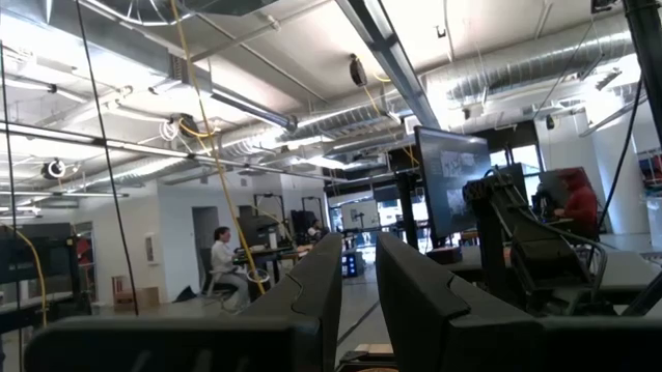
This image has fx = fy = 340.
Point column 361, row 164 appears at a camera distance of 565 cm.
Of point column 491, row 61 and point column 396, row 256, the shallower in depth is point column 396, row 256.
The depth of point column 353, row 285 is 566 cm.
Seen from the camera, point column 365, row 109 lies at a depth of 440 cm.
Of point column 505, row 144 and point column 256, row 37, the one in front from the camera's view is point column 256, row 37.
Measured in 3D, the distance from point column 256, row 37 to point column 396, row 256 is 345 cm.
